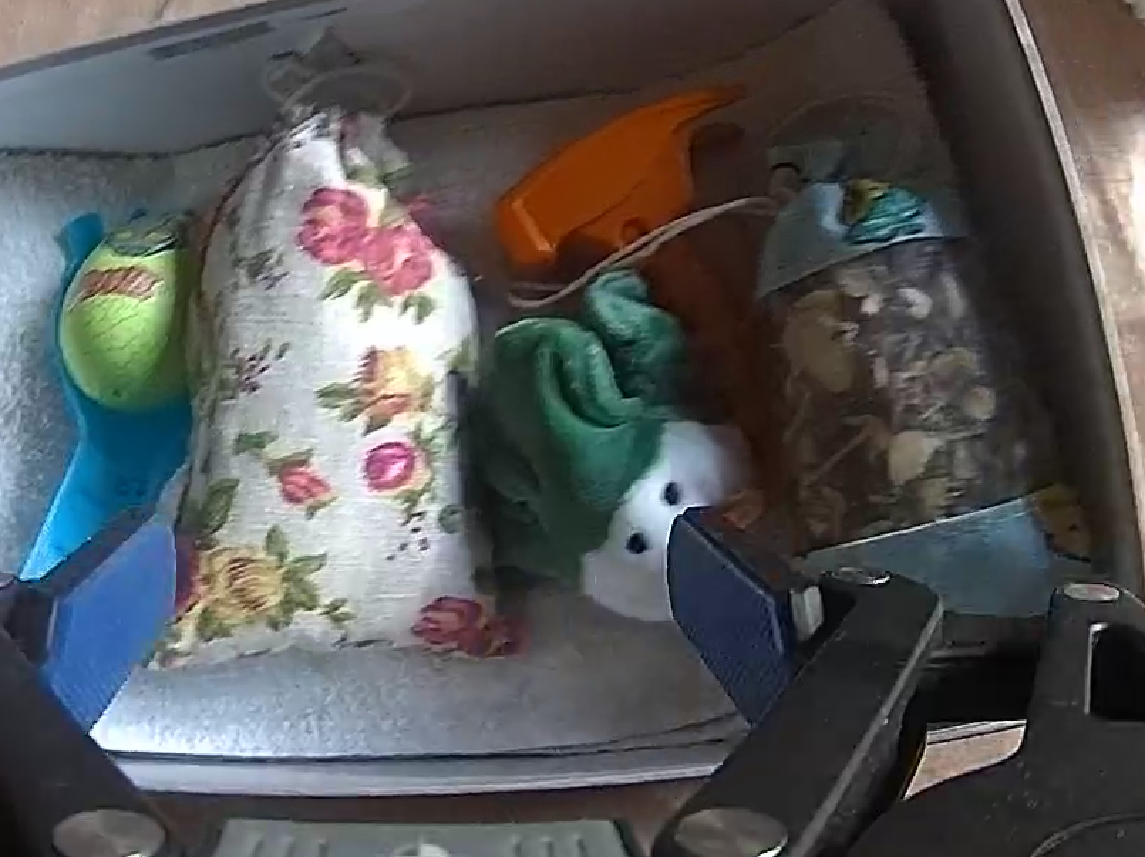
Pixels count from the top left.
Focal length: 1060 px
(1) The location of the white box at (1039, 138): how do I move the green ball toy at (124, 326) there, using the camera's left/right, up/down and forward/back? No need to be exact.
Solution: Right 0.23 metres; up 0.05 metres; back 0.07 metres.
(2) Which horizontal direction should the flowered pouch be moved so that it is in the centre of the image, not off to one side?
Solution: Right.
(3) To get to the green-capped plush, must the white box at (1039, 138) move right or left in the picture?
Solution: Left.
